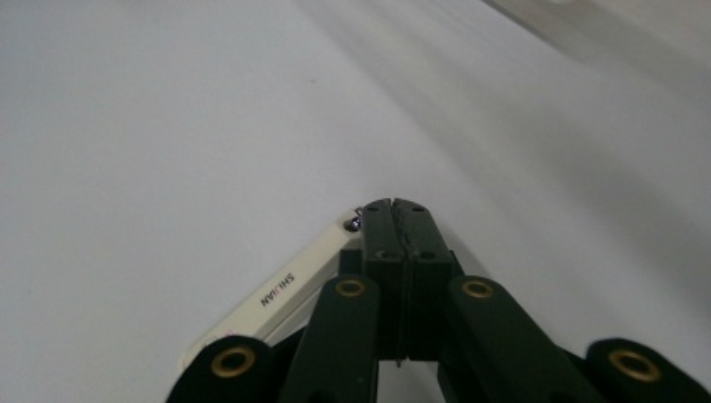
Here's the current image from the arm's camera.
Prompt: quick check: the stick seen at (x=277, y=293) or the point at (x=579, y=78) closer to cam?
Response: stick seen at (x=277, y=293)

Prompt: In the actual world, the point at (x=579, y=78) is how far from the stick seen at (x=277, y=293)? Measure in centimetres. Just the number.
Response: 13.1

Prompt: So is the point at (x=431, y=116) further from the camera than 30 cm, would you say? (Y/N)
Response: N

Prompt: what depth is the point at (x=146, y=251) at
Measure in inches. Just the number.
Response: 5.0

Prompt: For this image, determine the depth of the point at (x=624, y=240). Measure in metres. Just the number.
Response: 0.107

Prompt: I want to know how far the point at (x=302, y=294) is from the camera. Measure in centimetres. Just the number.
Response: 9.2

